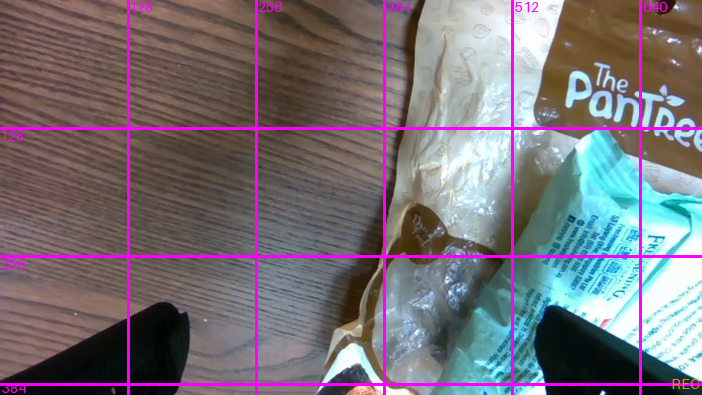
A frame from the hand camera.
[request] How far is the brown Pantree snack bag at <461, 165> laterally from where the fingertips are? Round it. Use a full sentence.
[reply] To line the gripper up with the brown Pantree snack bag at <461, 165>, it needs to move 4 cm right.
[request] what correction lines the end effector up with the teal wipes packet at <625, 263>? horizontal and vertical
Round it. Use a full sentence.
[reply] The sideways and vertical offset from the gripper's axis to the teal wipes packet at <625, 263> is 7 cm right and 2 cm up.
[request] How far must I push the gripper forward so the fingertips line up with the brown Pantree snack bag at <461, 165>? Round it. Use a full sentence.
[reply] Along where the gripper points, the separation between its tips and the brown Pantree snack bag at <461, 165> is 4 cm.
